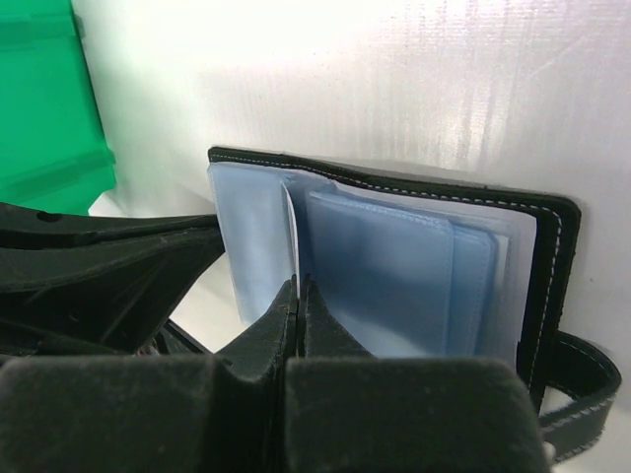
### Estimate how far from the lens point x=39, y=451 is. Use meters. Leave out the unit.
0.029

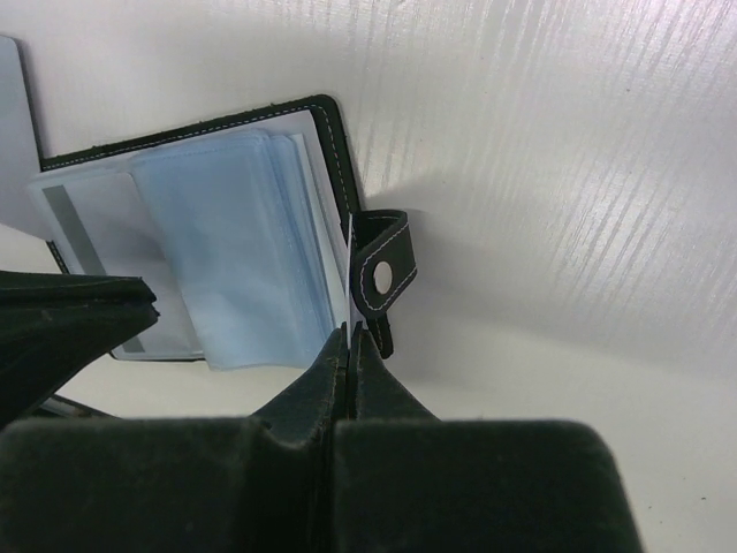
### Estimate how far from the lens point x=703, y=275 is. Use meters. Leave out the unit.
0.142

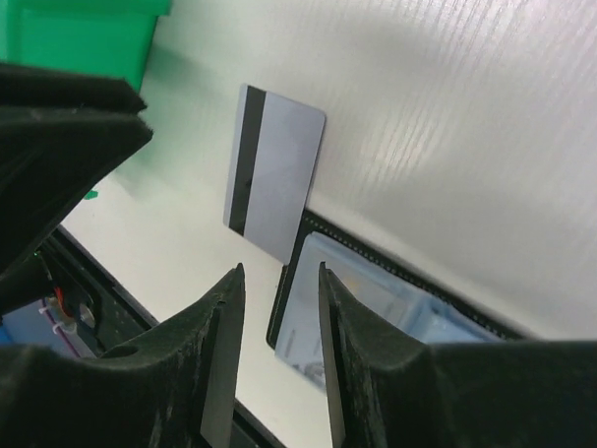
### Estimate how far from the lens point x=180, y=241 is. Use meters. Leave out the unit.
0.277

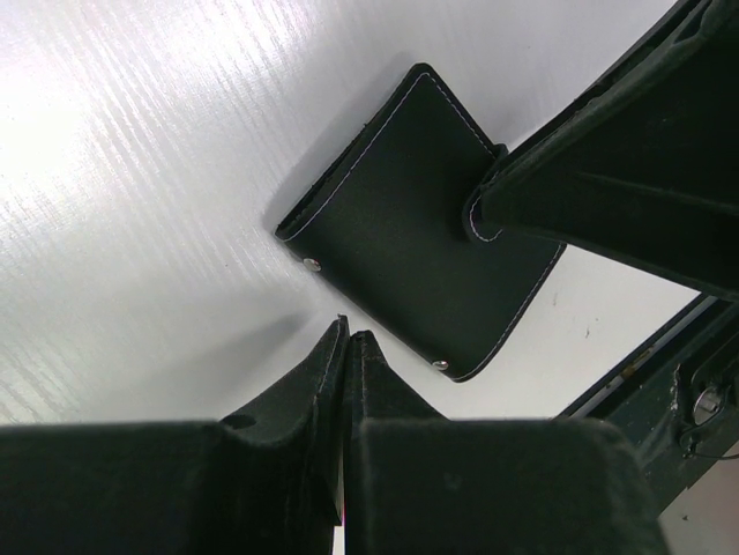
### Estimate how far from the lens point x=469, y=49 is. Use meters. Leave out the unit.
0.171

